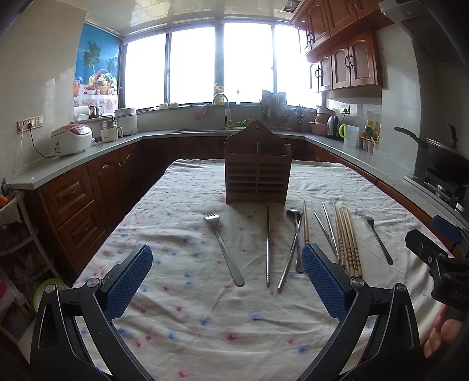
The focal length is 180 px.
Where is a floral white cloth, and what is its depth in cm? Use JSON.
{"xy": [205, 316], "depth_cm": 16.5}
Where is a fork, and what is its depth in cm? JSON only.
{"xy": [224, 249], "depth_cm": 27.3}
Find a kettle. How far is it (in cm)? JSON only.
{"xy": [333, 126], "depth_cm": 134.5}
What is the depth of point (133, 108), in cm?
160.7
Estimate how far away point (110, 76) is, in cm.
156.0
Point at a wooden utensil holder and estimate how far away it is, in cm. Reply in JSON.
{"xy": [258, 173], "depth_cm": 38.2}
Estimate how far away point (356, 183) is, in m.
0.534
